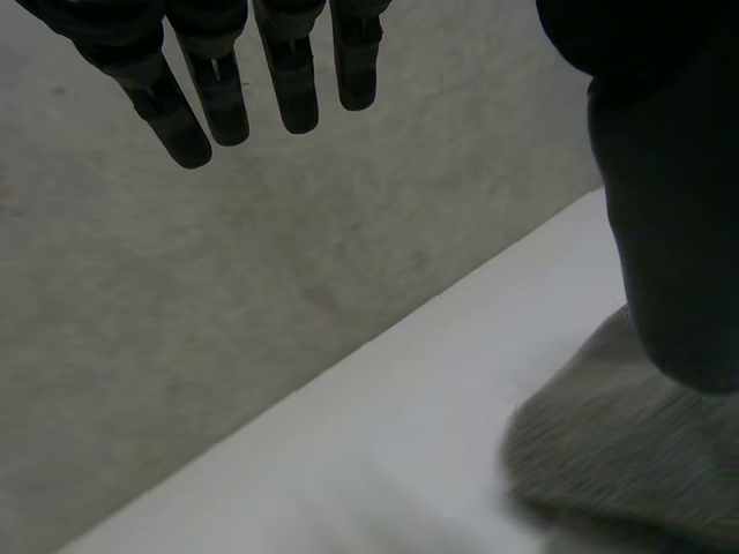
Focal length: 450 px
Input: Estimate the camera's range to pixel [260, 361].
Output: Approximately 64.9 centimetres.
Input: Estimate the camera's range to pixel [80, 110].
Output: Approximately 55.7 centimetres.
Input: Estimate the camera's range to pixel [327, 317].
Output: Approximately 69.3 centimetres.
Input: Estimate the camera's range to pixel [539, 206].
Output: Approximately 87.9 centimetres.
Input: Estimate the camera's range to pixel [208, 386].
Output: Approximately 61.9 centimetres.
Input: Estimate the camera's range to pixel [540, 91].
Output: Approximately 88.3 centimetres.
